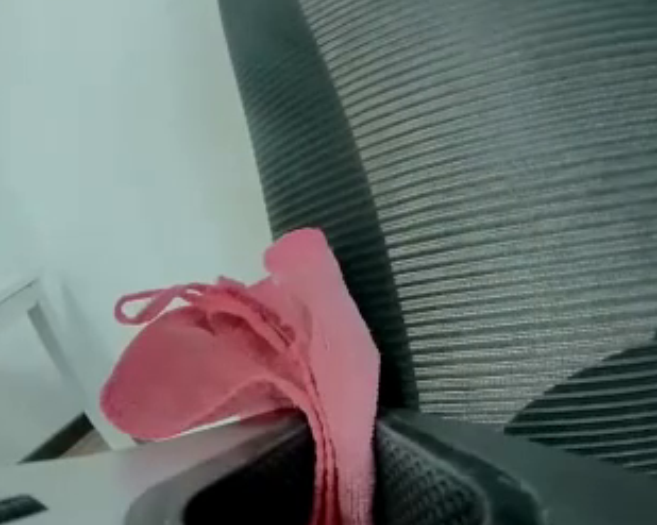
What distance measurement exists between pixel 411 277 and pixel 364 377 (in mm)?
50

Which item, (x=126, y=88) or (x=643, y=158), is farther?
(x=126, y=88)

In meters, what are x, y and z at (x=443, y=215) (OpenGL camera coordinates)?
(0.044, 0.018, -0.119)

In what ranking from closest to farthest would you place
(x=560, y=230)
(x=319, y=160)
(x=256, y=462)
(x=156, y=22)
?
(x=256, y=462) → (x=560, y=230) → (x=319, y=160) → (x=156, y=22)

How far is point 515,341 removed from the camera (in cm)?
10.6

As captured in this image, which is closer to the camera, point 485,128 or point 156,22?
point 485,128

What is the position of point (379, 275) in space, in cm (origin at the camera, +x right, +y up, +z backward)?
(2.2, -0.6, -13.7)

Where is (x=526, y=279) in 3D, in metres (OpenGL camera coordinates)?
(0.070, -0.007, -0.102)

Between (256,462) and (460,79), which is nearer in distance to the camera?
(256,462)

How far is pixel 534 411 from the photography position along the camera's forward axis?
111 mm

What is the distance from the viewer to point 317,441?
8.9cm

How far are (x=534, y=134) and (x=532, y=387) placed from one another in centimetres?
9.3

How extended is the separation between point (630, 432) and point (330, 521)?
0.354ft

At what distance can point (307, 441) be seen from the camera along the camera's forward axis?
8.7 centimetres

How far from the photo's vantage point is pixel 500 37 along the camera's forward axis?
3.74 inches

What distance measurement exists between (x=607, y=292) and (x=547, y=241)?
0.03m

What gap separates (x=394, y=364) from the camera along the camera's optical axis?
13.6cm

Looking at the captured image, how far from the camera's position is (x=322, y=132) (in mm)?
142

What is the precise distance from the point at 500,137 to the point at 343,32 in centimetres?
9.1

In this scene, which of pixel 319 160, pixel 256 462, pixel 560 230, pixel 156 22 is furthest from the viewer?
pixel 156 22

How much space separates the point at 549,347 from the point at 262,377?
0.328 feet

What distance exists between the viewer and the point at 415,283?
12.8cm

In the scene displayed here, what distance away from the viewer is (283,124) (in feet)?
0.48
